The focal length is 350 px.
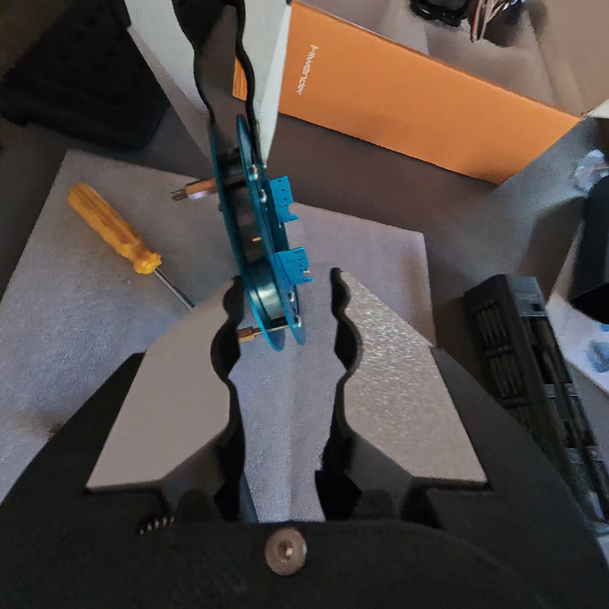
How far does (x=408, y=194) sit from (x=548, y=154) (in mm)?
234

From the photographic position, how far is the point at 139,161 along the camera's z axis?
254 mm

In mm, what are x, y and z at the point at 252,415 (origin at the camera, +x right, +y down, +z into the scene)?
(-31, 65, 204)

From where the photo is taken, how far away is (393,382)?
0.08m

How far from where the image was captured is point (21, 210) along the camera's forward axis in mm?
213

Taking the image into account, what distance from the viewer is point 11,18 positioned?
1.16 m

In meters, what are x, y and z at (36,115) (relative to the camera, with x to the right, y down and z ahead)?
(-0.184, -0.130, 0.234)

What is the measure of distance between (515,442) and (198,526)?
0.06 meters

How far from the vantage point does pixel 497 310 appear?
264 mm

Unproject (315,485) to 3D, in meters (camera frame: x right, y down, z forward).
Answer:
(0.006, 0.104, 0.199)

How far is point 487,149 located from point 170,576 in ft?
1.27

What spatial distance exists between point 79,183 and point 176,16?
13.7cm

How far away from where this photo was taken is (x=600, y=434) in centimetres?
28.3

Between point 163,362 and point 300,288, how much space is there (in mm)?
167

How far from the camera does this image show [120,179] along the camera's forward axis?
24.0 centimetres

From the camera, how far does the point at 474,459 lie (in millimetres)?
68

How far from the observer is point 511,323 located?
253 millimetres
